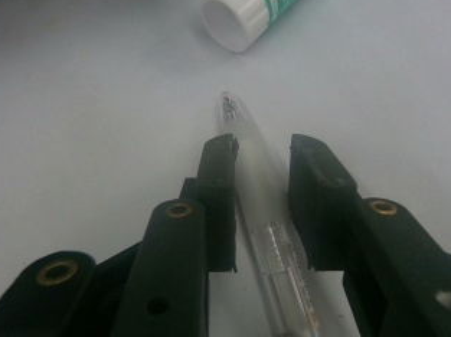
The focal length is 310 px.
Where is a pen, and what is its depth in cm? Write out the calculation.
Location: (262, 203)
Edges: (244, 221), (285, 210)
Size in the image = √((285 - 244)² + (221 - 210)²) = 42 px
Physical size ≈ 1.2 cm
Distance from the camera = focal length × physical size / size in the image = 310 × 1.2 / 42 = 8.9 cm
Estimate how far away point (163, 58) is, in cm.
13.4
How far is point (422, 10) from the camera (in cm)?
14.5
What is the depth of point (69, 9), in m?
0.15
